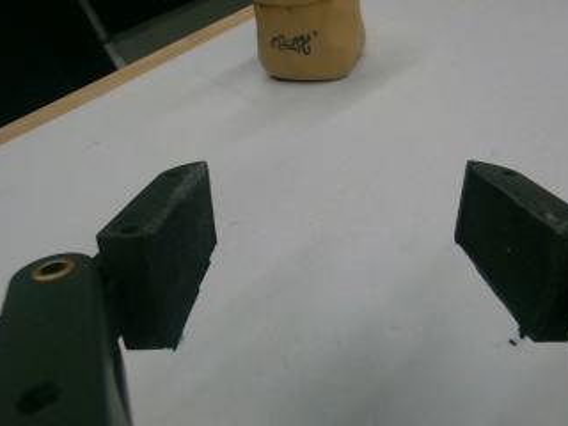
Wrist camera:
**Question:** Need the farther of the spot at pixel (323, 126) and the spot at pixel (402, 402) from the camera.
**Answer:** The spot at pixel (323, 126)

**Question:** Need the farther of the cup seen at (309, 36) and the spot at pixel (311, 201) from the camera.
**Answer:** The cup seen at (309, 36)

**Question:** Need the farther of the spot at pixel (187, 171) and the spot at pixel (389, 274) from the camera.
**Answer:** The spot at pixel (389, 274)

**Question:** Need the farther of the spot at pixel (231, 222) and the spot at pixel (55, 281) from the camera.
**Answer:** The spot at pixel (231, 222)

**Question:** Measure the straight-line distance from the cup seen at (309, 36) to the spot at pixel (187, 171). Roughly is fine.
**Answer:** 20 cm

**Question:** Please estimate how far the spot at pixel (231, 222) lies from the spot at pixel (389, 274). Roughly is fine.
**Answer:** 9 cm

**Question:** I want to know how far the spot at pixel (55, 281) is from the spot at pixel (402, 402). Roughly is fine.
**Answer:** 12 cm

**Question:** Distance between the spot at pixel (323, 126) and the spot at pixel (311, 201) please
Roughly is fine.
**Answer:** 7 cm

